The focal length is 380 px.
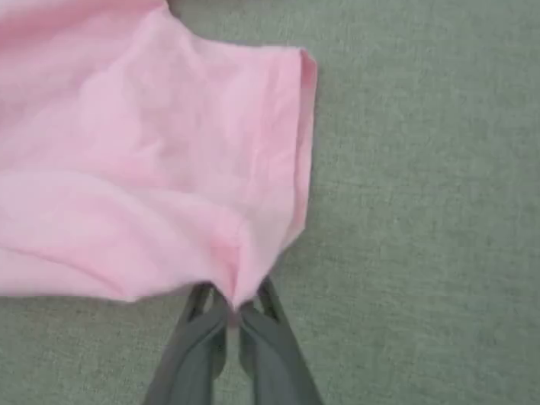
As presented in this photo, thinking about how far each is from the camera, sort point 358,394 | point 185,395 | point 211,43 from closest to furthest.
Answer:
1. point 185,395
2. point 358,394
3. point 211,43

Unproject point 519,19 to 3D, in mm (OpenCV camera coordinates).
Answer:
(126, -93, 202)

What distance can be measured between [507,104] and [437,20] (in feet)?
0.19

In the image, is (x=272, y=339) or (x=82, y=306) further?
(x=82, y=306)

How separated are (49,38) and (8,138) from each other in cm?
5.8

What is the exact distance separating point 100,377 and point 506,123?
0.678ft

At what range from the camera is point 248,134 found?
0.17 meters

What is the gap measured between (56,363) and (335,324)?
4.61 inches

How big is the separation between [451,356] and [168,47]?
18.3 cm

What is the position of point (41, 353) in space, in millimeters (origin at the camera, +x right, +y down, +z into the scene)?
(-98, 65, 149)

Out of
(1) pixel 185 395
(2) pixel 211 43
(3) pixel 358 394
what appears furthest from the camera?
(2) pixel 211 43

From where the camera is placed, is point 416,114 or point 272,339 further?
point 416,114

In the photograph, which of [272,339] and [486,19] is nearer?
[272,339]

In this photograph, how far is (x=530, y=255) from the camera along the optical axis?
6.16 inches

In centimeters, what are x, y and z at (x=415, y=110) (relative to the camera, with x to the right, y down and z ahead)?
(6.6, -4.2, 18.0)

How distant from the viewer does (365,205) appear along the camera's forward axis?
0.539 feet

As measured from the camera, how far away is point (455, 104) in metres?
0.18

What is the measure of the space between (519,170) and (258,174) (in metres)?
0.11

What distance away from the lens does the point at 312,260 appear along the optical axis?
6.19 inches

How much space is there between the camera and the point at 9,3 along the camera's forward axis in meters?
0.18

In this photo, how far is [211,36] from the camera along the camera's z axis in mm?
204

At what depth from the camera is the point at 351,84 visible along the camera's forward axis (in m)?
0.19

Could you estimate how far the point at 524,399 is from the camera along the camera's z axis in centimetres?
14.1
